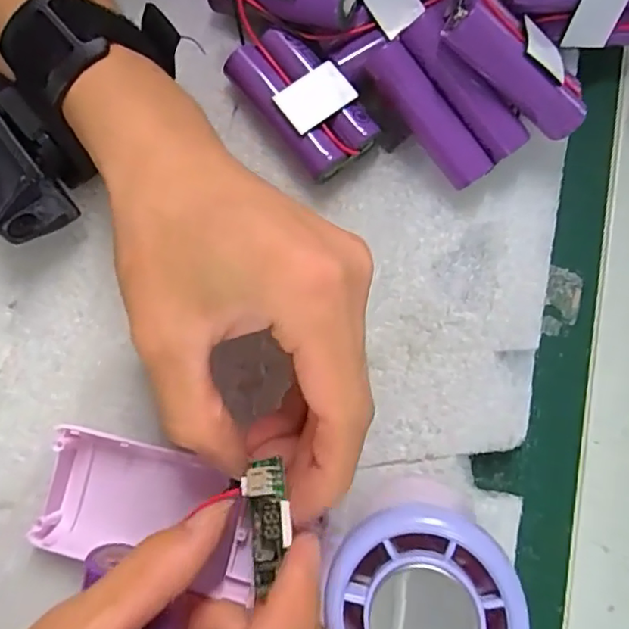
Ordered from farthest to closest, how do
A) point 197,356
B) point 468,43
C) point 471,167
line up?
point 471,167 → point 468,43 → point 197,356

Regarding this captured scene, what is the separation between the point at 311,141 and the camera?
0.227 meters

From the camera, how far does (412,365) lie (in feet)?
0.763

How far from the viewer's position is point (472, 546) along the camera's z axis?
17.0 cm

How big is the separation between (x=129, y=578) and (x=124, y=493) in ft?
0.175

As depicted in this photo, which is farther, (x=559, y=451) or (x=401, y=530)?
(x=559, y=451)

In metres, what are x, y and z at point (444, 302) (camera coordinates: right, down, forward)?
(0.054, -0.006, 0.236)

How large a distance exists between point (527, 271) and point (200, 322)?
14.2cm

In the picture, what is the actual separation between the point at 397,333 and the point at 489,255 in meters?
0.052

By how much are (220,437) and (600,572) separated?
0.159m

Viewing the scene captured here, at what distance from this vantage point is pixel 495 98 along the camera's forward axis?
0.720 feet

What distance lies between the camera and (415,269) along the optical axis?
0.786ft

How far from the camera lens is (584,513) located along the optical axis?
235 millimetres

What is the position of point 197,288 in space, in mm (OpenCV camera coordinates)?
(-34, -8, 167)

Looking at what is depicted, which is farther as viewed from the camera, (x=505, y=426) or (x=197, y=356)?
(x=505, y=426)

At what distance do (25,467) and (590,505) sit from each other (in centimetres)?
22.2

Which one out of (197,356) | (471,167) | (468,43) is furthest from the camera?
(471,167)

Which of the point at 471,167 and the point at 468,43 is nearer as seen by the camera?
the point at 468,43

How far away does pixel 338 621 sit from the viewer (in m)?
0.174

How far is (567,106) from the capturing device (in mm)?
213

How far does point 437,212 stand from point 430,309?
43mm

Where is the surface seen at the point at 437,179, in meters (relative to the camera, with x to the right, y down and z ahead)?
(0.054, -0.059, 0.244)

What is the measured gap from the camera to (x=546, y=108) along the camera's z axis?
0.218 m
